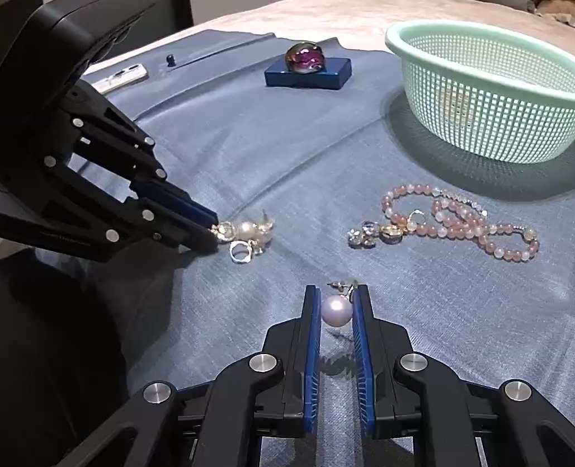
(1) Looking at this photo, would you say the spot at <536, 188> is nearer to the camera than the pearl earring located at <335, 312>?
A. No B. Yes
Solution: A.
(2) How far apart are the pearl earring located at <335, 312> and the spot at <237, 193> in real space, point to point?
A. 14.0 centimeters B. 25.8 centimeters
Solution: A.
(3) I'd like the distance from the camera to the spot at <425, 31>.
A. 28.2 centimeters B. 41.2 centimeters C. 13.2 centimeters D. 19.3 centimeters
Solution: A.
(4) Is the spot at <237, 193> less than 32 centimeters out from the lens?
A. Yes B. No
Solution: A.
